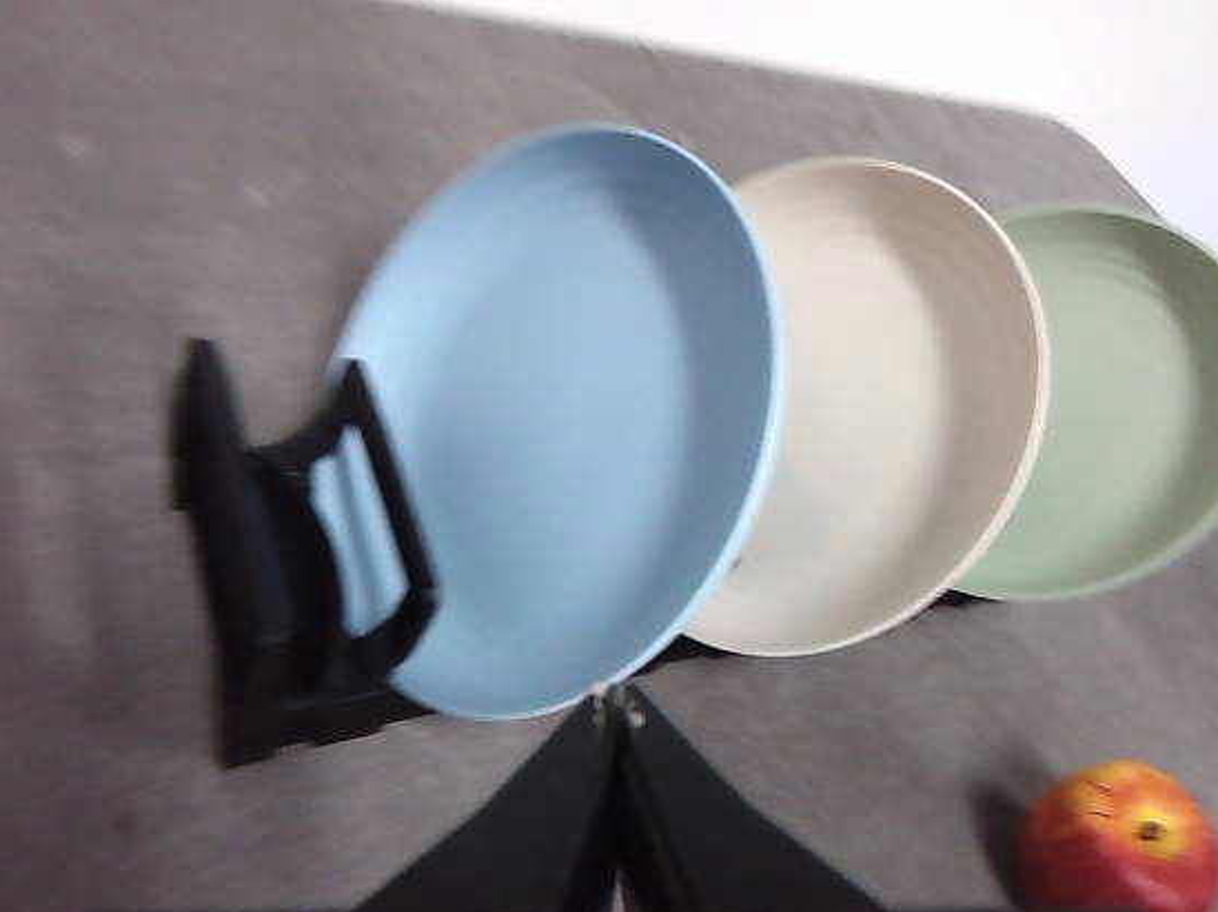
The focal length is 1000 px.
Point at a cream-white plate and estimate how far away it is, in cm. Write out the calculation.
Pixel: (906, 298)
Edges: (853, 643), (906, 166)
Apparent span = sqrt((906 - 853)^2 + (643 - 166)^2) = 480 px
Real span ≈ 18.5 cm
Distance = focal length * real span / apparent span = 1000 * 18.5 / 480 = 38.5 cm
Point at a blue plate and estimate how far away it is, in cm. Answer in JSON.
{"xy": [562, 331], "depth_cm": 36.7}
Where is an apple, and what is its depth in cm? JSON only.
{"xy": [1119, 837], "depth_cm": 39.9}
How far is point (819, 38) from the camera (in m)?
0.901
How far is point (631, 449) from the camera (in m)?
0.338
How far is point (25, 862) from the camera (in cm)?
29.7
